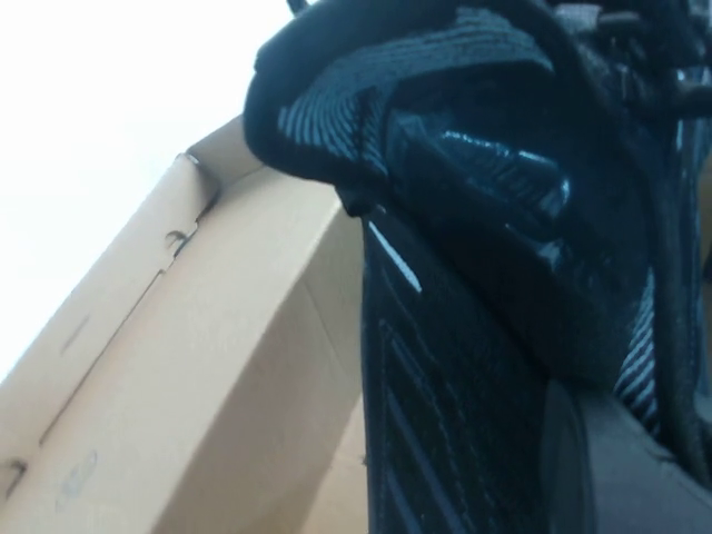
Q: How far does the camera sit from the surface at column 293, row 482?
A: ~35.0 cm
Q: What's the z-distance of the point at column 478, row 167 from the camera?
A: ~11.6 cm
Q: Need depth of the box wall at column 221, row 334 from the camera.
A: ~33.2 cm
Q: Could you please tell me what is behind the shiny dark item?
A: A brown cardboard box is behind it.
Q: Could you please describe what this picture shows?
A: A close-up view shows a shiny, dark item with ribbed parts in front of a brown cardboard box, with a bright white area at the upper left.
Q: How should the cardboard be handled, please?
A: Gently, without crushing or bending it.
